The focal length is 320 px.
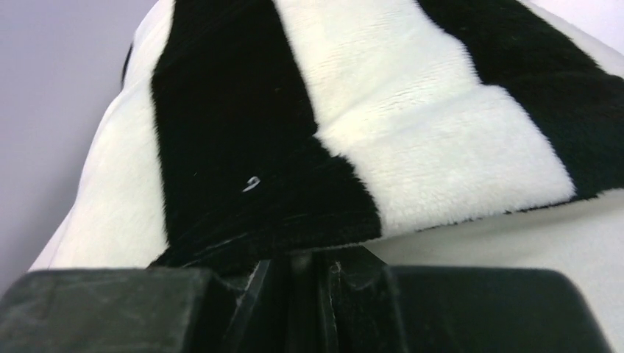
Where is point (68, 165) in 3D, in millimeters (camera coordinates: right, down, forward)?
(-369, -16, 482)

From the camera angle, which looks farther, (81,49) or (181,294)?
(81,49)

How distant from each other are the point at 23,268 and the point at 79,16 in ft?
1.233

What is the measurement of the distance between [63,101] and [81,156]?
0.086 metres

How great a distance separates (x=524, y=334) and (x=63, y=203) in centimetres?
60.7

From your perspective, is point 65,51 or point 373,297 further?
point 65,51

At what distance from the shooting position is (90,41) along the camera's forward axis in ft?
1.562

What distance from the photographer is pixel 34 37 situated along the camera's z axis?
0.421m

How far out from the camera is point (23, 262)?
458 millimetres

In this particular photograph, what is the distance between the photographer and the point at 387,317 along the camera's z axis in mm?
37

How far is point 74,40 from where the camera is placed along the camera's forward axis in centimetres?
46.0

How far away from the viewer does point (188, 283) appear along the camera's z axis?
0.033 meters

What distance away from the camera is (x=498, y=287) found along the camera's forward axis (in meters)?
0.033

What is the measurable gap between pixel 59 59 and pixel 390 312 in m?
0.580

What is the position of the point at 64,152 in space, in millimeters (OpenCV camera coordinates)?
(-370, -35, 476)

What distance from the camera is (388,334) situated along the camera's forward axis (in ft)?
0.120

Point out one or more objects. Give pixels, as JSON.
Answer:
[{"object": "pillowcase", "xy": [412, 125]}, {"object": "pillow", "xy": [441, 154]}]
